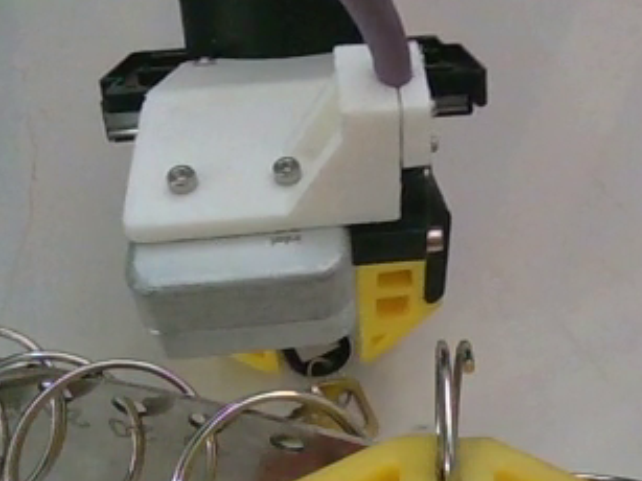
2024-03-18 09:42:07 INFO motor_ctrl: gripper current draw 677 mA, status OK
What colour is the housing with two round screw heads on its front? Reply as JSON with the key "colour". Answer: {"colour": "white"}
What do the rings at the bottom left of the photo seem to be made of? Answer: They seem to be made of shiny metal.
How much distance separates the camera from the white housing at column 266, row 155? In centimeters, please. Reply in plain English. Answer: The camera is separated from the white housing at column 266, row 155 by 16.1 cm.
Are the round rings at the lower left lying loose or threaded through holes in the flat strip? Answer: Threaded through holes
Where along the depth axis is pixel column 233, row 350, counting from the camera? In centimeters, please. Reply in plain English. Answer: The picture puts pixel column 233, row 350 at a depth of 16.6 cm.
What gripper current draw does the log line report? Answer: The log line reports a gripper current draw of 677 mA.
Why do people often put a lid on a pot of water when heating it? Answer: A lid traps heat and steam, so the water boils sooner.
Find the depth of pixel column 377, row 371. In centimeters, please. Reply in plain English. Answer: The distance between the lens and pixel column 377, row 371 is 28.4 cm.
